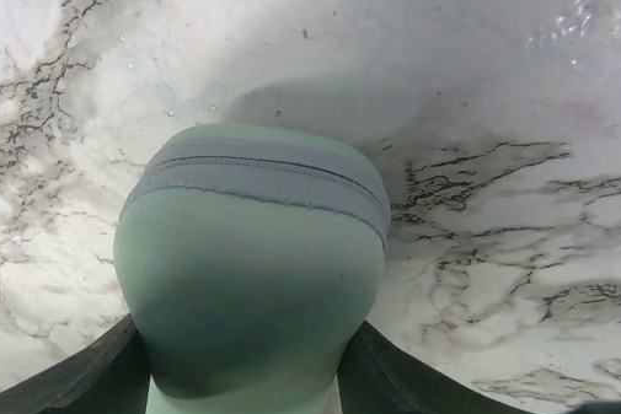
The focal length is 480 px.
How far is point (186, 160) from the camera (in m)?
0.11
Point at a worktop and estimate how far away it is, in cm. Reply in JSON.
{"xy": [510, 107], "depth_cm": 11.5}
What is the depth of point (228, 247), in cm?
10.4
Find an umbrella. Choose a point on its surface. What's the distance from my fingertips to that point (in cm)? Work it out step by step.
Where the fingertips would meet: pixel (247, 320), depth ≈ 14.9 cm
Umbrella: pixel (246, 279), depth ≈ 10.8 cm
Ahead = object depth - fingertip depth = 10.8 - 14.9 = -4.1 cm
Right of the fingertips ≈ 0.1 cm
Down from the fingertips ≈ -1.5 cm
Straight-line distance = √(ahead² + right² + down²) = √((-4.1)² + 0.1² + (-1.5)²) = 4.4 cm
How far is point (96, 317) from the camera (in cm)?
26.0
